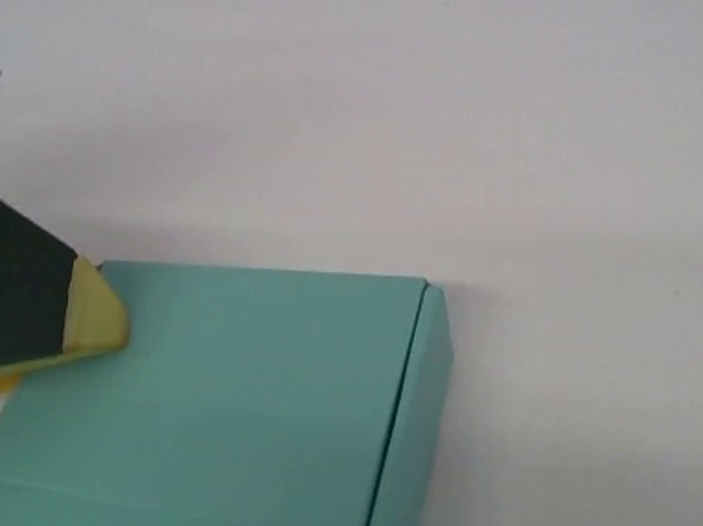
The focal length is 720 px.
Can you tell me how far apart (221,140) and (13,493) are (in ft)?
0.776

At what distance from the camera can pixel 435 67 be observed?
42.0cm

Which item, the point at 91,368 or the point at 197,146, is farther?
the point at 197,146

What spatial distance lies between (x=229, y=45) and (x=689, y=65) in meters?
0.278

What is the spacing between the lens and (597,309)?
28.9cm

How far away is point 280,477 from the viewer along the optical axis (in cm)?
21.9

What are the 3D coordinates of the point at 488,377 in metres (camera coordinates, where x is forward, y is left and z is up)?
(0.278, -0.053, -0.045)

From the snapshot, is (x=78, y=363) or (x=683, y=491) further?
(x=78, y=363)

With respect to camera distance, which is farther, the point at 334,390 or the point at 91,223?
the point at 91,223

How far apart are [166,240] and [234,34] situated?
186mm

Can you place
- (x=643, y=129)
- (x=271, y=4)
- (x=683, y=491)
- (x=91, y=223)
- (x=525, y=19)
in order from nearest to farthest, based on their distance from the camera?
(x=683, y=491)
(x=643, y=129)
(x=91, y=223)
(x=525, y=19)
(x=271, y=4)

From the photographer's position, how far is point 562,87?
0.385 metres

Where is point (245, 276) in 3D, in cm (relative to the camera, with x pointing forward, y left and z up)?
(28.0, 4.1, -0.6)

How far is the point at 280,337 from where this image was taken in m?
0.256

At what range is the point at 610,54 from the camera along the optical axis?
1.296 ft

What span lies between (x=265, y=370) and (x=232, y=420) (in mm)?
21

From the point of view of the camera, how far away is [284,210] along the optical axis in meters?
0.366

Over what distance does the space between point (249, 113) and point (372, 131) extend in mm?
81

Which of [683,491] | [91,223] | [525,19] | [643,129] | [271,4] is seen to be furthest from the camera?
[271,4]

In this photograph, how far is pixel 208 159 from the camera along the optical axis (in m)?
0.406

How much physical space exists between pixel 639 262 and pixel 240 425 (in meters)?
0.178

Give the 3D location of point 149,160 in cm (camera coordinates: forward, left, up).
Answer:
(41.7, 11.6, 5.8)

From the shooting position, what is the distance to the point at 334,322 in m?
0.256
